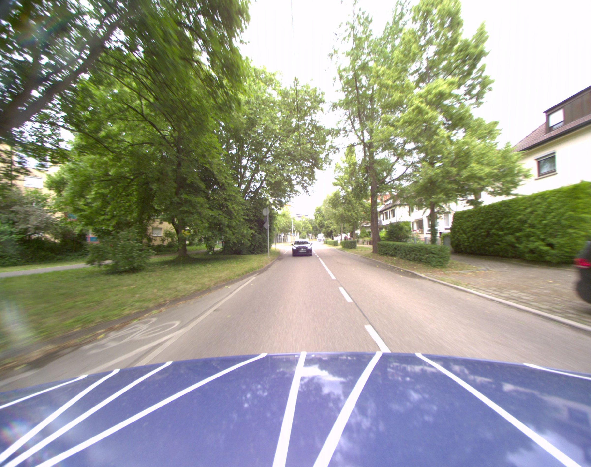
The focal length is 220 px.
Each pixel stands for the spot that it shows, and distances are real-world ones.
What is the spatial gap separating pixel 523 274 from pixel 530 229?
252cm

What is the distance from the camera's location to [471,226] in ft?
40.8

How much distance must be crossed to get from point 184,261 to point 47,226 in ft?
36.5

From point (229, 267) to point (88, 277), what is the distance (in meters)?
5.56

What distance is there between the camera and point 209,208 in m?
12.3

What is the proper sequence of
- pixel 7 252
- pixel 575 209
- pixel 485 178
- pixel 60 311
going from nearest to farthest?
pixel 60 311 → pixel 485 178 → pixel 575 209 → pixel 7 252

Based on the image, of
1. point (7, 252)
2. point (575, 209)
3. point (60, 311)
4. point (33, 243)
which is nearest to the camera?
point (60, 311)

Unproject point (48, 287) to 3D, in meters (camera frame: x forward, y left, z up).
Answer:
(7.54, 8.03, -1.78)

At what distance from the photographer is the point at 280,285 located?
8069 millimetres

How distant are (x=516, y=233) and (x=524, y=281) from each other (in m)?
4.06

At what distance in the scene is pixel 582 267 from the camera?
3.72 metres

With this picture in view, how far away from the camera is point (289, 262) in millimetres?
15688

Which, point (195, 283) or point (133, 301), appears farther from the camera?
point (195, 283)

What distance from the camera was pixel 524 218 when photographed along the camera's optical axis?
9.26 meters

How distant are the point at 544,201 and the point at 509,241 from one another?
2.03 metres

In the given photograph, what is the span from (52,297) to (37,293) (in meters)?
0.95

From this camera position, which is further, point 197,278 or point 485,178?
point 197,278

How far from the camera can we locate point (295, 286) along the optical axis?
7793mm

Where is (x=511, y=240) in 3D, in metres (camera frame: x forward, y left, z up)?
(9.71, -9.74, -0.30)

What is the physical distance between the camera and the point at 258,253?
20013 mm

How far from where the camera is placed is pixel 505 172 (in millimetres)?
7557

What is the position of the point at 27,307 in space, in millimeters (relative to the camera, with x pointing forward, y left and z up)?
(5365, 6180, -1706)

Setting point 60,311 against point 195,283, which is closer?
point 60,311
